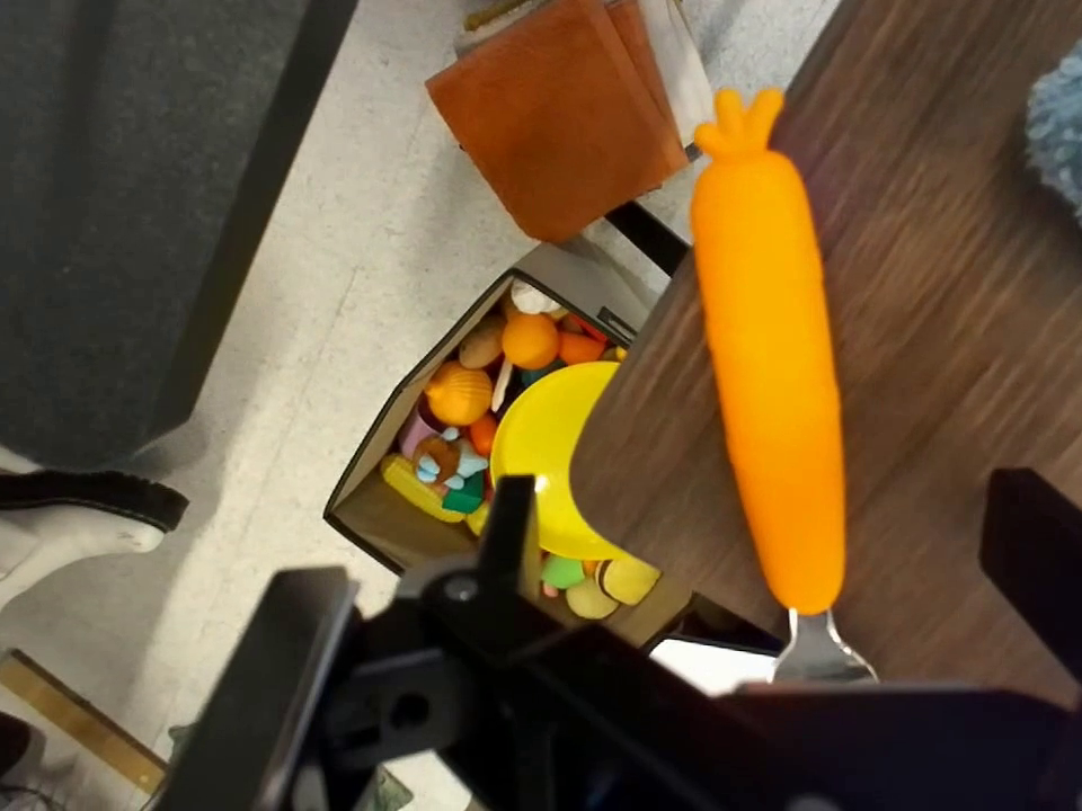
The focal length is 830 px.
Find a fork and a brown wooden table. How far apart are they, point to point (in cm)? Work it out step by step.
Fork: at (775, 371), depth ≈ 14.5 cm
Brown wooden table: at (927, 371), depth ≈ 15.9 cm
Difference in the image plane ≈ 3.2 cm
Depth difference = 15.9 - 14.5 = 1.4 cm
Distance = sqrt(difference in the image plane^2 + depth difference^2) = sqrt(3.2^2 + 1.4^2) = 3.5 cm
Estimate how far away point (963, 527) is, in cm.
16.8
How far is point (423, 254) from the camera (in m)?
0.89
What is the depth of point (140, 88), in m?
0.13
